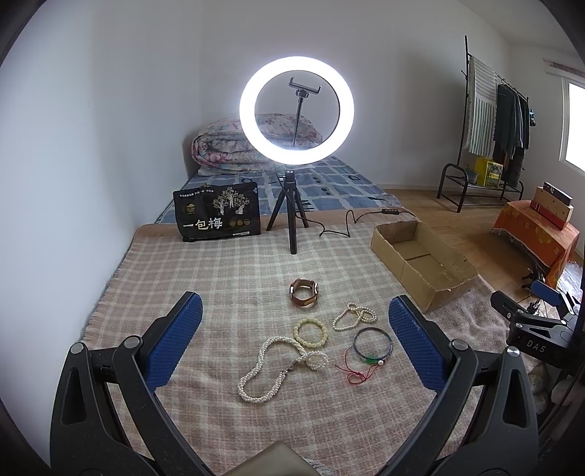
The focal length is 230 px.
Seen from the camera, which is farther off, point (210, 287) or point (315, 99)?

Point (315, 99).

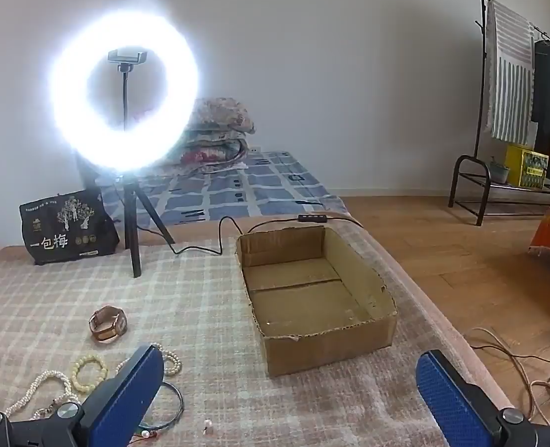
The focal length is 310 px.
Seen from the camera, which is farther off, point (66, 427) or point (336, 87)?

Point (336, 87).

